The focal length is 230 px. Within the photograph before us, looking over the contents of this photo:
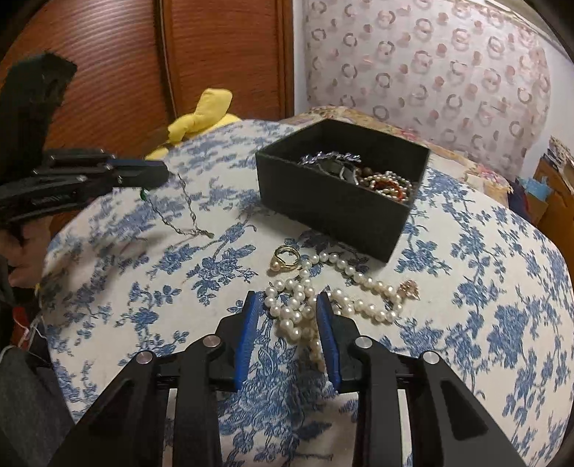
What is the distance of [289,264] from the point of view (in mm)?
168

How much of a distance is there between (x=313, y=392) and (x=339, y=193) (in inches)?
5.01

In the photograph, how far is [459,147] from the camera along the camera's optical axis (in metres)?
1.448

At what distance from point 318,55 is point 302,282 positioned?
233.5cm

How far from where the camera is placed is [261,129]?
1.251 feet

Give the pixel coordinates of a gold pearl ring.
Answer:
[285, 258]

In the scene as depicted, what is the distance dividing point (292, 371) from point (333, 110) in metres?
1.431

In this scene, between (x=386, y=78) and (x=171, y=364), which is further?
(x=386, y=78)

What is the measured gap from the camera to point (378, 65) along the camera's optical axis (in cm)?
144.6

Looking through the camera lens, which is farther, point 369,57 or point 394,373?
point 369,57

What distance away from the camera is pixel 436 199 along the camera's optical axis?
0.222m

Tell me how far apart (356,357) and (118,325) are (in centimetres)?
16.9

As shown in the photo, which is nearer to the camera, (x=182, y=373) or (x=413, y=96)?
(x=182, y=373)

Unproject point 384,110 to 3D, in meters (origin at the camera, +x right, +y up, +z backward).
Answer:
(0.879, 1.124, -1.700)

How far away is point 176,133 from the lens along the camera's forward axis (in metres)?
0.537

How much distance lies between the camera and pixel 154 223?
211mm

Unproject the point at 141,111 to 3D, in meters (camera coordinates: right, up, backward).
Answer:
(-0.545, 0.464, -0.632)

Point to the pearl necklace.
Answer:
[307,307]

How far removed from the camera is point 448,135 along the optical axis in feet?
4.795
